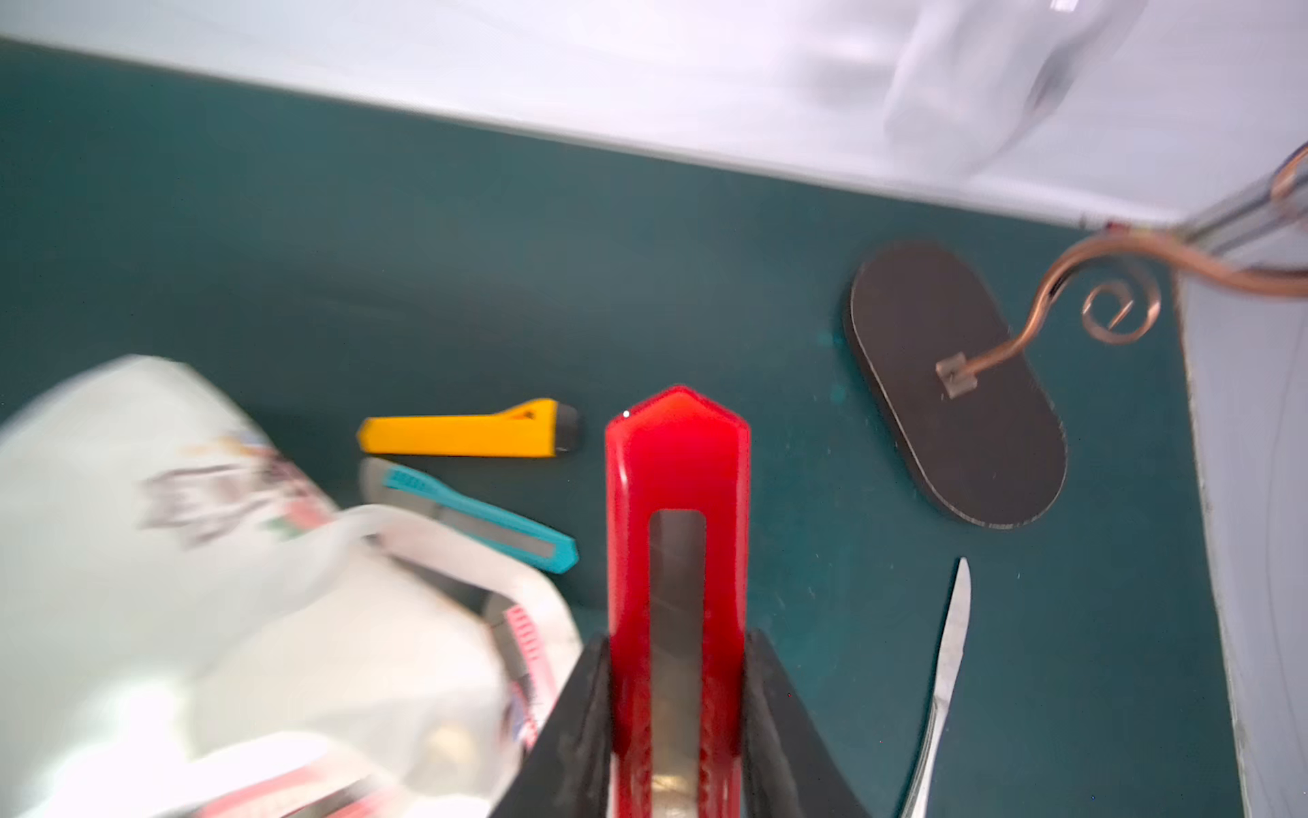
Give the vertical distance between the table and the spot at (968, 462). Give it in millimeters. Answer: ~16 millimetres.
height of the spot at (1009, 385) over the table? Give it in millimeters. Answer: ~16 millimetres.
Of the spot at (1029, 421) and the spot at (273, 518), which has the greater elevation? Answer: The spot at (273, 518).
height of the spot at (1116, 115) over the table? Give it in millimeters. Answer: ~88 millimetres.
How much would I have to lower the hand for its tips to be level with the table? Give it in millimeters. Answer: ~243 millimetres.
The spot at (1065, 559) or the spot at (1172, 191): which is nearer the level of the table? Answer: The spot at (1065, 559).
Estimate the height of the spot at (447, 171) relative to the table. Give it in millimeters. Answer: ~0 millimetres.
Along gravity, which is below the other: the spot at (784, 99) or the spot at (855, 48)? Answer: The spot at (784, 99).
